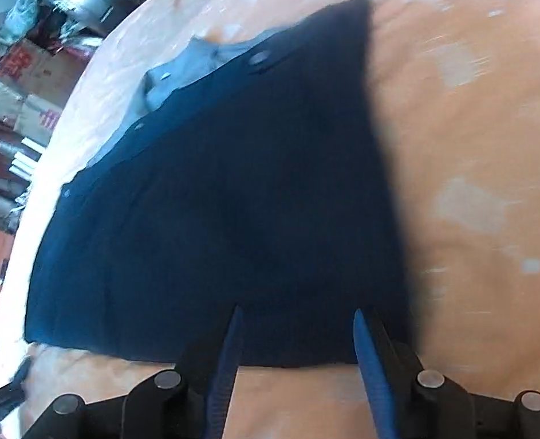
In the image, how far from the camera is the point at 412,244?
0.397ft

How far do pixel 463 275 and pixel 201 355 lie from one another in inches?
3.33

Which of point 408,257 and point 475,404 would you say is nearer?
point 475,404

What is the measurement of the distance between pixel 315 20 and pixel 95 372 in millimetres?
324

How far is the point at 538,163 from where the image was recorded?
0.097 m

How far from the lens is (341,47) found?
202 millimetres

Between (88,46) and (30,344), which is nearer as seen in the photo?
(30,344)

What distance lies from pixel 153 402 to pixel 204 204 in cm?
15.7

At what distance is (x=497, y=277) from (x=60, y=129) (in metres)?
1.115

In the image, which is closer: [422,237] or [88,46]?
[422,237]

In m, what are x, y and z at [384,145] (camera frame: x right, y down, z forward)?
(0.051, -0.033, 0.149)

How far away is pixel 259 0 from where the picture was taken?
1.138 feet

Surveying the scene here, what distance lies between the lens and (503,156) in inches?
4.24

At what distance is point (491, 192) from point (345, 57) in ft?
0.422

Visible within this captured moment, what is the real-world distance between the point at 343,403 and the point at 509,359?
0.059 m

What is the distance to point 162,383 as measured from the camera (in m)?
0.071

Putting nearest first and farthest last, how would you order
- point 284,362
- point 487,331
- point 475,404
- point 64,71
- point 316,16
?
point 475,404 → point 487,331 → point 284,362 → point 316,16 → point 64,71

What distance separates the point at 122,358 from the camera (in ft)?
0.708

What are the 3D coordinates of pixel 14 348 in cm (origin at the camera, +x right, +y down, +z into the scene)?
(-43.9, 21.3, 45.5)

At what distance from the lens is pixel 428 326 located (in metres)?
0.104

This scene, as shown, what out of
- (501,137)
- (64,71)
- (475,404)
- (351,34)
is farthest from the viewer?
(64,71)

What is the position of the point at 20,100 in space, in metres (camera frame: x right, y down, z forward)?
(-1.328, -0.626, 1.445)

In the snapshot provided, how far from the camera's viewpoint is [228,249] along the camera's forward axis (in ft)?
0.607
